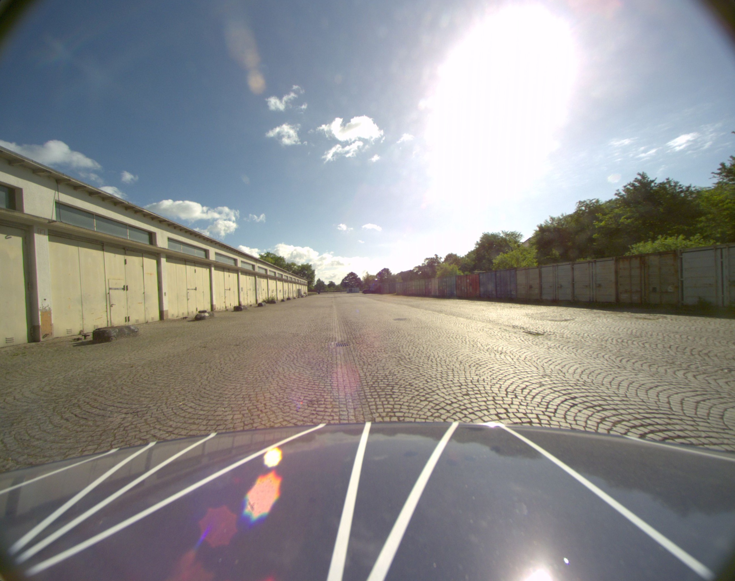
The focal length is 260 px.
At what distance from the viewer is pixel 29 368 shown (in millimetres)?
5921

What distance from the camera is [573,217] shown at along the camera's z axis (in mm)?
37553

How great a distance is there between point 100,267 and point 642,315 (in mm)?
22594

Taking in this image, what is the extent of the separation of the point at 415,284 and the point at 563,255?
83.7 feet

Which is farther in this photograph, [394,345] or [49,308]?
[49,308]

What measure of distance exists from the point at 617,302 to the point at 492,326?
28.2 ft

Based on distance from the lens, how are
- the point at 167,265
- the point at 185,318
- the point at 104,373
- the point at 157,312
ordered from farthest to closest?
1. the point at 185,318
2. the point at 167,265
3. the point at 157,312
4. the point at 104,373

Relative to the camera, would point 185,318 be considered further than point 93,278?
Yes

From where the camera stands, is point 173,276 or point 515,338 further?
point 173,276

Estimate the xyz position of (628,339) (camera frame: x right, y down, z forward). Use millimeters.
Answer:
(7131, 1264, 7086)

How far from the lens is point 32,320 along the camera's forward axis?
8.15 metres

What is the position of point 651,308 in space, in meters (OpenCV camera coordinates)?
(13.10, 0.72, 11.97)

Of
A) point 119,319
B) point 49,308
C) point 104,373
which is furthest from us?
point 119,319

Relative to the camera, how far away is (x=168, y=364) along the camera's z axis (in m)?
6.11

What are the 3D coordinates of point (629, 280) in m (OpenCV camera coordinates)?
(13.15, -0.66, 13.01)

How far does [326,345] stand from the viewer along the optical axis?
8.35 meters

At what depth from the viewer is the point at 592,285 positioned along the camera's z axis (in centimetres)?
1485

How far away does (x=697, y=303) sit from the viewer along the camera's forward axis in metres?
10.6

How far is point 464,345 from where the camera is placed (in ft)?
23.1

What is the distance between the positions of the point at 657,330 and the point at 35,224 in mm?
19416

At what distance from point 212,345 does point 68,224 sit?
7.40m

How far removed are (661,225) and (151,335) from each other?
41.5 m

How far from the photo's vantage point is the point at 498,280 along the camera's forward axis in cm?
2318
